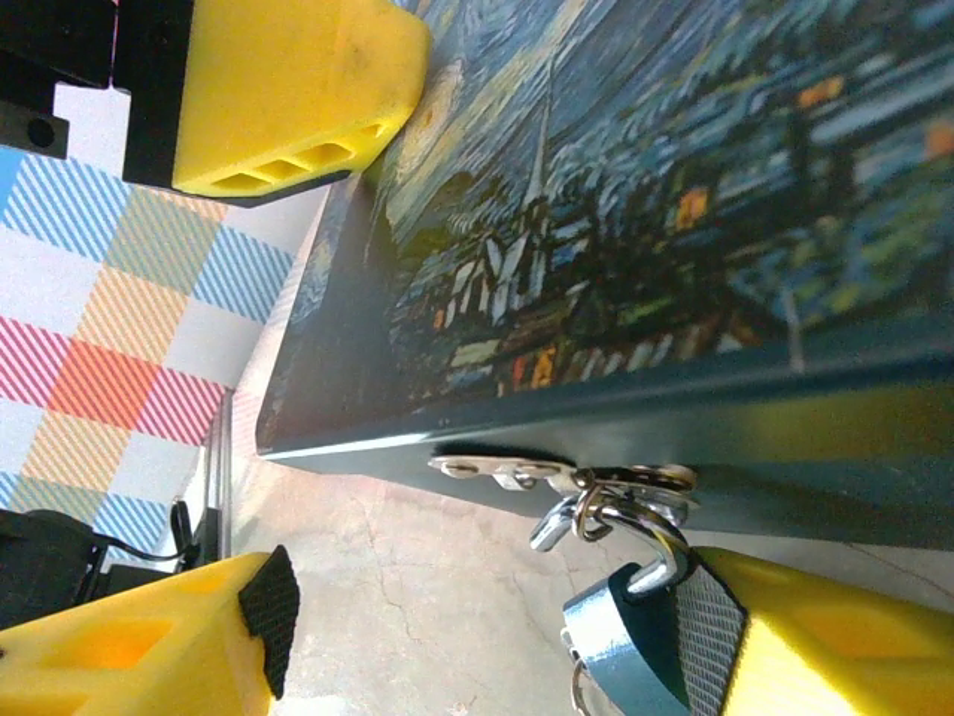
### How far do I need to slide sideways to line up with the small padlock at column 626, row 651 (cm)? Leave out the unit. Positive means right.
+2.3

